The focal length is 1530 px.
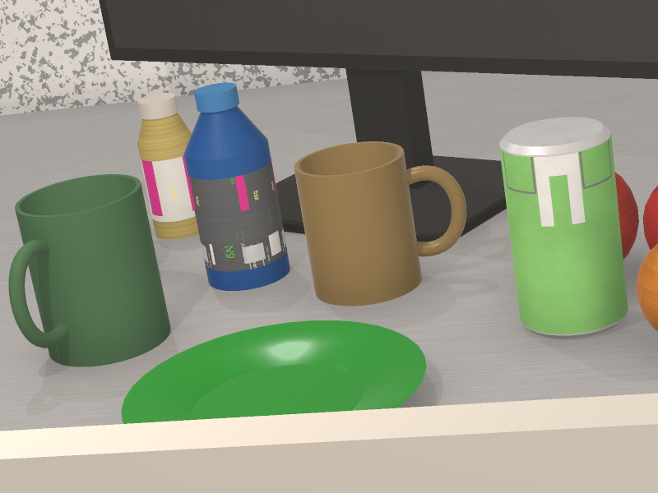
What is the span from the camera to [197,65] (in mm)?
1661

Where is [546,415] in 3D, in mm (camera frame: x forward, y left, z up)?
(454, -65, -50)

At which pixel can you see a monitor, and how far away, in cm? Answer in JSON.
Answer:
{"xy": [395, 63], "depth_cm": 116.2}

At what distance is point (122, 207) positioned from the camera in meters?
0.972

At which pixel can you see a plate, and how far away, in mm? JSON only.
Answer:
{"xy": [280, 374], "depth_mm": 926}

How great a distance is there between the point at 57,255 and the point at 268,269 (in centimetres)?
17.2

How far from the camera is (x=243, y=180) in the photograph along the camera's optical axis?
1056 mm

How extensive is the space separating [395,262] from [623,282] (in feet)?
0.537

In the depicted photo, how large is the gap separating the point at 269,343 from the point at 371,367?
80mm

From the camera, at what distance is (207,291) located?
3.582ft

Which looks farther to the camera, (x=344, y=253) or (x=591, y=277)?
(x=344, y=253)

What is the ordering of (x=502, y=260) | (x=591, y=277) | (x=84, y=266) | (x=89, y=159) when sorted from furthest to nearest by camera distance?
(x=89, y=159)
(x=502, y=260)
(x=84, y=266)
(x=591, y=277)

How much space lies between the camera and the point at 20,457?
1.583 ft

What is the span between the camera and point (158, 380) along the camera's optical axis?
3.022ft

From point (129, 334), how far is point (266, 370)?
0.356 ft

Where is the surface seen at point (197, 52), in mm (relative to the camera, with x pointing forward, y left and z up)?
(1294, 111, 165)

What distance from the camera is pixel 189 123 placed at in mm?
1556

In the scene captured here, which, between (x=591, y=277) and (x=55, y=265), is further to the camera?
(x=55, y=265)

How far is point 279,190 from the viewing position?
1.260 metres
